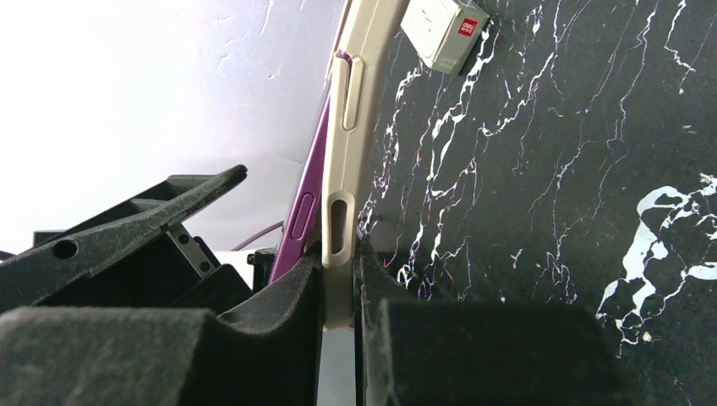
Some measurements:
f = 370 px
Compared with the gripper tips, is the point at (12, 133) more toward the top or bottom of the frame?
The point at (12, 133) is closer to the top edge than the gripper tips.
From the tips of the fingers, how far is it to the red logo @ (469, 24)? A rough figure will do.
My estimate: 248 millimetres.
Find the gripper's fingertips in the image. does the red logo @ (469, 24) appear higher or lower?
In the image, the red logo @ (469, 24) appears higher than the gripper's fingertips.
